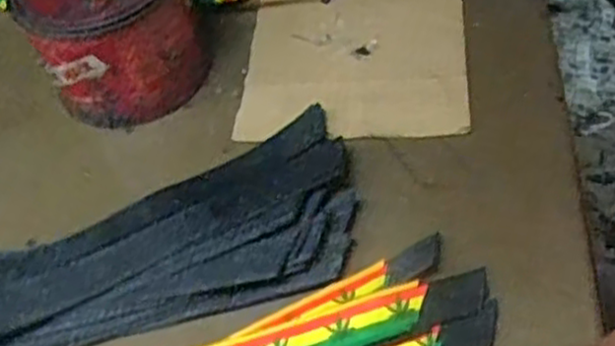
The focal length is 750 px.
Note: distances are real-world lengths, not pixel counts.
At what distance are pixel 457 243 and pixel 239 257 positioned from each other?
12.2cm

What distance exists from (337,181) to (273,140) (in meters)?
0.055

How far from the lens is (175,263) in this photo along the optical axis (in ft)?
1.404

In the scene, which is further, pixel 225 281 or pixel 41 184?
pixel 41 184

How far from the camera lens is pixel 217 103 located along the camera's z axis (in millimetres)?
529

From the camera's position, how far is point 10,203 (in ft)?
1.687

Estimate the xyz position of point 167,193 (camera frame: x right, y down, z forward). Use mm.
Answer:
(-82, 12, 460)

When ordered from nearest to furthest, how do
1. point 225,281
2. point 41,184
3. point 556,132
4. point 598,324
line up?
1. point 598,324
2. point 225,281
3. point 556,132
4. point 41,184

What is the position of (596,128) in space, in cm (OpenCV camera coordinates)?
(26.7, -4.1, 66.9)

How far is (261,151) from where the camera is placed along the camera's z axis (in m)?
0.483

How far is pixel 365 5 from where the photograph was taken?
1.891ft

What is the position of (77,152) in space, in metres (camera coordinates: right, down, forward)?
(-0.152, -0.014, 0.528)

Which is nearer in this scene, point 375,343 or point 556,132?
point 375,343

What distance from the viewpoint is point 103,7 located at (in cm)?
48.5

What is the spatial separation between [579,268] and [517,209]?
0.167 ft

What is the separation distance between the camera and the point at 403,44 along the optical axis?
533mm

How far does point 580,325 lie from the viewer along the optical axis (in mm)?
384

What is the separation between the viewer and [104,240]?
0.445 metres

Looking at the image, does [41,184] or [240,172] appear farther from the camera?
[41,184]

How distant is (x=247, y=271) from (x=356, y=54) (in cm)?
18.9

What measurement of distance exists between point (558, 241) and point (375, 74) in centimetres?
17.4

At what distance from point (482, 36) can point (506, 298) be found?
0.684 feet

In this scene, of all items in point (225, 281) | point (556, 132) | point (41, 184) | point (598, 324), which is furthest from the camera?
point (41, 184)
